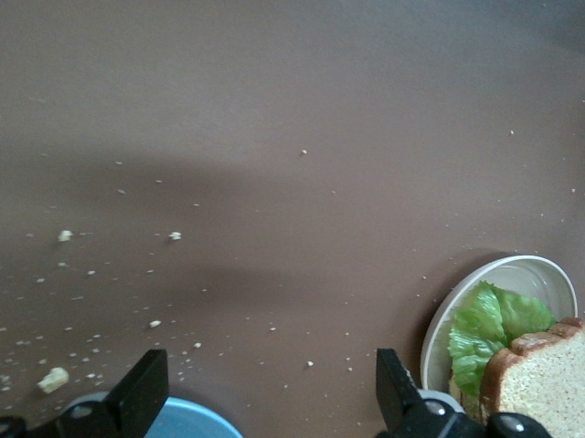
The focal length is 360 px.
Query: distance camera pixel (479, 54)
Use mm.
Result: 299mm
Query: distance camera pixel (219, 111)
Use mm.
Result: 245mm
Query: distance camera pixel (279, 379)
Use mm.
Result: 307mm
Query: distance camera pixel (363, 189)
Use mm.
Result: 293mm
Query: distance camera pixel (101, 363)
Use mm.
Result: 257mm
